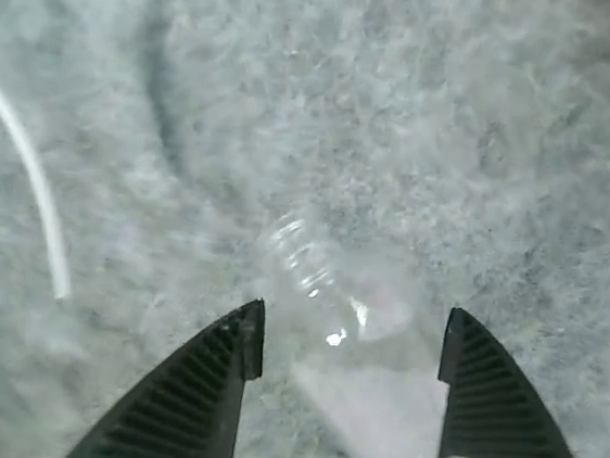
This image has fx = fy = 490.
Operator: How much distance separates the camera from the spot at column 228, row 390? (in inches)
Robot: The depth is 4.1 in.
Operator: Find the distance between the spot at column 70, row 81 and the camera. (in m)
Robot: 0.137 m from the camera.
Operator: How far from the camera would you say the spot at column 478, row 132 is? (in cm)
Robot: The spot at column 478, row 132 sits about 14.0 cm away.
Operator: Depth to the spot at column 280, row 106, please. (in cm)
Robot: I'd estimate 14.0 cm.
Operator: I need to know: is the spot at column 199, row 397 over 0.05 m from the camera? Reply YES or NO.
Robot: YES
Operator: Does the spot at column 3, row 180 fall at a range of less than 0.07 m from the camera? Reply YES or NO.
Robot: NO
